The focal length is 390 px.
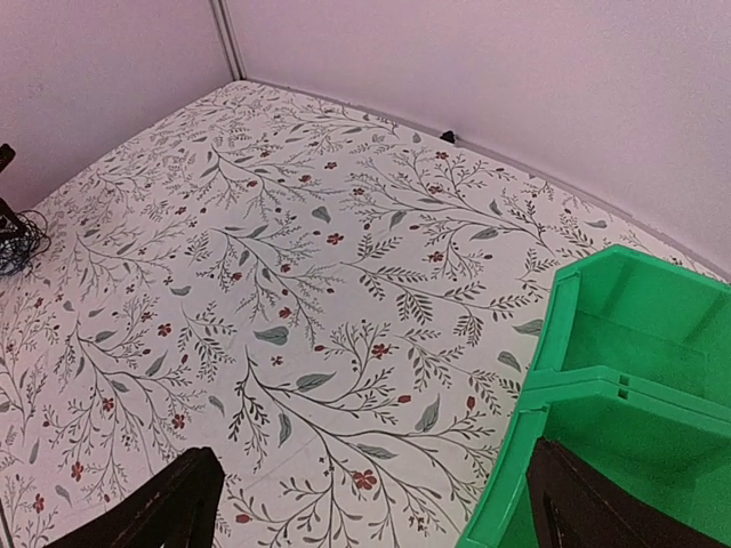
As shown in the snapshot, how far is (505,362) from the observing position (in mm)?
291

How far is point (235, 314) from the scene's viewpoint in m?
0.356

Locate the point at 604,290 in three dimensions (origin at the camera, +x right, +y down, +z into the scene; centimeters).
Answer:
(19.5, 1.5, 27.8)

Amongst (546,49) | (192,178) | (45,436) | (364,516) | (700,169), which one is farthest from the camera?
(192,178)

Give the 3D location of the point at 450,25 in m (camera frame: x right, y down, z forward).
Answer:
(0.107, -0.313, 0.421)

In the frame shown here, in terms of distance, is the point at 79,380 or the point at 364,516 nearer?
the point at 364,516

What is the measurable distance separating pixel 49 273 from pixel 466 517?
599 millimetres

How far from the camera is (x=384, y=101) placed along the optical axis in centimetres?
60.0

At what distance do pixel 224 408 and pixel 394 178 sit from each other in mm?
321

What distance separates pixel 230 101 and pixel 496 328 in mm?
699

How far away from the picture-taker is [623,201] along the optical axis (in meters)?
0.403

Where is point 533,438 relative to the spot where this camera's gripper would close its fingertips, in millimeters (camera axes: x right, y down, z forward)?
(100, 49, 113)

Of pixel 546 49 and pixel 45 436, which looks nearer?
pixel 45 436

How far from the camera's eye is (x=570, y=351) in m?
0.287

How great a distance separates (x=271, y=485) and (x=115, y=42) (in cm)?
87.2

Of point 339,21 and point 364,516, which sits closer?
point 364,516

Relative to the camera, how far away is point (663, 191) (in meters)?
0.351

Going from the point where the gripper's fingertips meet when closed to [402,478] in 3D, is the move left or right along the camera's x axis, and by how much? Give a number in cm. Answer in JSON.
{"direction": "right", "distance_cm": 2.3}

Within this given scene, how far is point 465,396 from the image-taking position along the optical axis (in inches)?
10.94

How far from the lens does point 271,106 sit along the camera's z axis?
66.7cm

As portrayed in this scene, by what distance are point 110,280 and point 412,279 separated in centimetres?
36.6

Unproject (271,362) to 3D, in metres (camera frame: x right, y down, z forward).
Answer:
(-0.081, 0.077, 0.317)

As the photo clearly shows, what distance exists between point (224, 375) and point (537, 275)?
0.297 m

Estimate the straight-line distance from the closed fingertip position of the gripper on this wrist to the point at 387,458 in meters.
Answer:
0.180

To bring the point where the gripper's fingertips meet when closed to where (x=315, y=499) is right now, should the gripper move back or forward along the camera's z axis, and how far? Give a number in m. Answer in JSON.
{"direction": "forward", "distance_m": 0.145}

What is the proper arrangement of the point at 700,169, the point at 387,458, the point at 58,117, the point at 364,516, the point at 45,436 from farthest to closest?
the point at 58,117 > the point at 700,169 > the point at 45,436 > the point at 387,458 > the point at 364,516

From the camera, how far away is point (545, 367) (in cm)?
24.4
